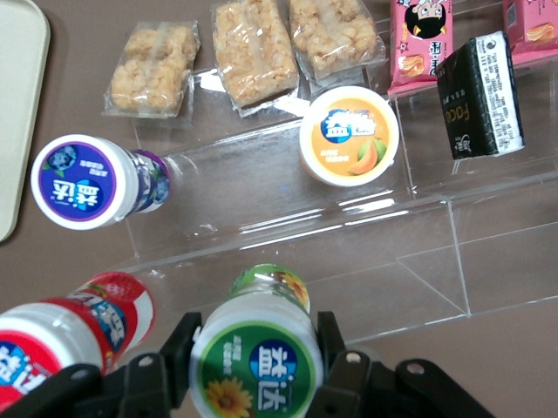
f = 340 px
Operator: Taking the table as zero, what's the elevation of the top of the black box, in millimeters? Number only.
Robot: 145
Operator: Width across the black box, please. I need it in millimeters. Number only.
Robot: 49
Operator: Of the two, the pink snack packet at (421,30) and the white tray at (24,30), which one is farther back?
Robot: white tray
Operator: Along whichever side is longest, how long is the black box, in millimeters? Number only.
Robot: 71
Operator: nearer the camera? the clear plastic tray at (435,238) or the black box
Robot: black box
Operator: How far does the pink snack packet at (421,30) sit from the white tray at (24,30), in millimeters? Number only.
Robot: 396
